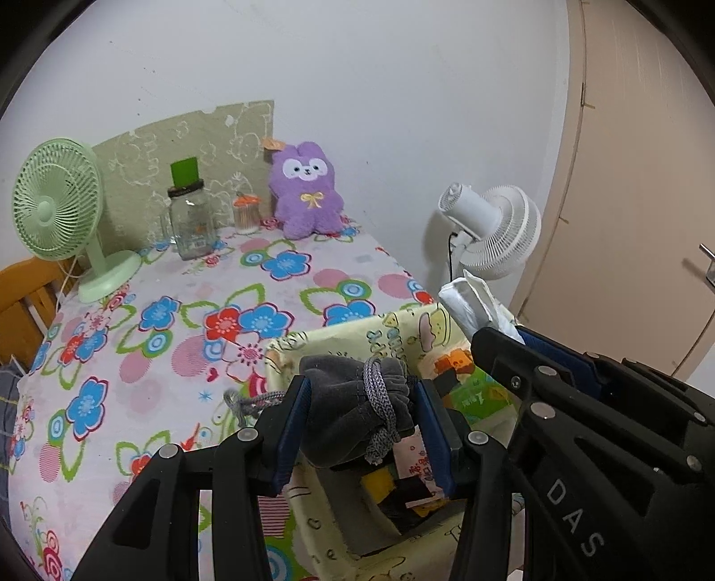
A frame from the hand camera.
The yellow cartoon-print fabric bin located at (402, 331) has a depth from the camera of 20.6 cm.
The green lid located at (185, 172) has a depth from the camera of 35.5 cm.
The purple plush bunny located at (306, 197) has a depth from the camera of 48.1 cm.
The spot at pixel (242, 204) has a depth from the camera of 45.1 cm.
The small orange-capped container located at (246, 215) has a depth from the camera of 49.9 cm.
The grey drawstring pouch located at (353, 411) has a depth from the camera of 10.6 cm.
